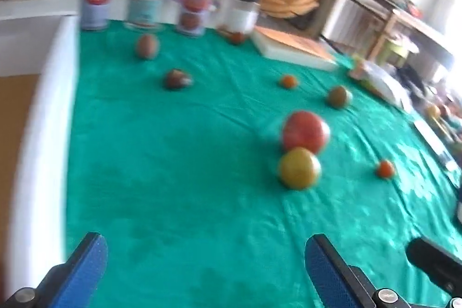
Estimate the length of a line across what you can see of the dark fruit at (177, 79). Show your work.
True span ≈ 4.4 cm
Endpoints: (163, 79), (192, 79)
Apparent span = 192 − 163 = 29 px
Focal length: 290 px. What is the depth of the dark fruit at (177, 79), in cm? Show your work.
Depth = focal length × true span / apparent span = 290 × 4.4 / 29 = 44.0 cm
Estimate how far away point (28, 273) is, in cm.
12.2
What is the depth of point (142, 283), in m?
0.230
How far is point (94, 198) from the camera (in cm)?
27.6
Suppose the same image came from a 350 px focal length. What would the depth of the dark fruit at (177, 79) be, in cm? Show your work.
Depth = focal length × true span / apparent span = 350 × 4.4 / 29 = 53.1 cm
